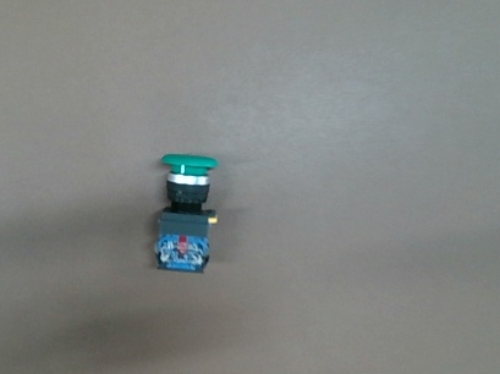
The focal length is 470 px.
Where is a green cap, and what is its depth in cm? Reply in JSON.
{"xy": [182, 164], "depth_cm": 31.0}
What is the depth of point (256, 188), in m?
0.337
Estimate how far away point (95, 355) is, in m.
0.353
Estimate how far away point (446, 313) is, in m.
0.343
